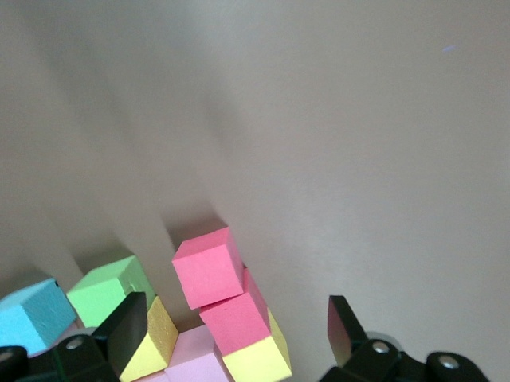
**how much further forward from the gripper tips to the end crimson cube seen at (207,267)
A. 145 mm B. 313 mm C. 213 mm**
A.

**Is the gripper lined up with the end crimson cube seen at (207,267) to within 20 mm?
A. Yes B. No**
B.

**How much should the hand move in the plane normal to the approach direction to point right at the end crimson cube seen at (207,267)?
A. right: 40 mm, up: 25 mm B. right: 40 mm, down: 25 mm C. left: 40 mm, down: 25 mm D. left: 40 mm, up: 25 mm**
C.

